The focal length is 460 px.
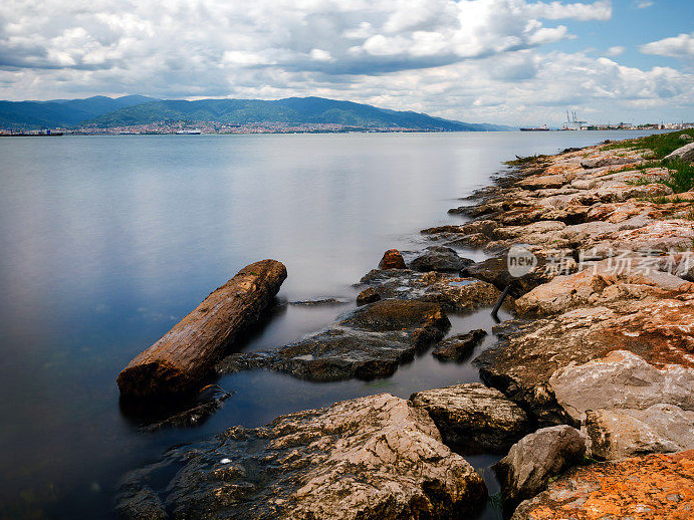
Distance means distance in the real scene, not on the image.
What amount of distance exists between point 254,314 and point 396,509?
7.77m

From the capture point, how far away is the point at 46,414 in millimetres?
8448

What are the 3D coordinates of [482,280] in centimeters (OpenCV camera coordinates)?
(419, 64, 1436)

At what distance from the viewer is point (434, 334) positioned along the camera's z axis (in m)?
11.0

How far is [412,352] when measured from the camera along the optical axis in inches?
402

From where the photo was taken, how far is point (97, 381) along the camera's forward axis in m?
9.61

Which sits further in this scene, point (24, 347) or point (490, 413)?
point (24, 347)

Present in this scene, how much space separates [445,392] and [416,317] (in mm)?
3783

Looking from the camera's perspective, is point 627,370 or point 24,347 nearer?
point 627,370

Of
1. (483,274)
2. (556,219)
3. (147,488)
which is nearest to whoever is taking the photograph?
(147,488)

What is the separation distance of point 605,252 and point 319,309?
8.05 m

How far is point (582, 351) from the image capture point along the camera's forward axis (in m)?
7.63

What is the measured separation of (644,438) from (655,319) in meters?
2.79

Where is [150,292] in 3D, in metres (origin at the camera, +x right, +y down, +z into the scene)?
(-6.77, 1.13, 15.45)

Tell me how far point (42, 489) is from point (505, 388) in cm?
755

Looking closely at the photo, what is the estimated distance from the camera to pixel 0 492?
651cm

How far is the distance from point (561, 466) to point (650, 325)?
326cm

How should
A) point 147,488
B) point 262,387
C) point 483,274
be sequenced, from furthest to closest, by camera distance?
point 483,274 → point 262,387 → point 147,488

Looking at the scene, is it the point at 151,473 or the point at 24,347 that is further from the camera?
the point at 24,347

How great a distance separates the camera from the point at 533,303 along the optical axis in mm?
11445

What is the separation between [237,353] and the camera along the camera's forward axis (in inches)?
406

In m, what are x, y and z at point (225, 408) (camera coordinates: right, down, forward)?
(-2.28, 2.77, 8.47)

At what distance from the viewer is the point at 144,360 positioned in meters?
8.59
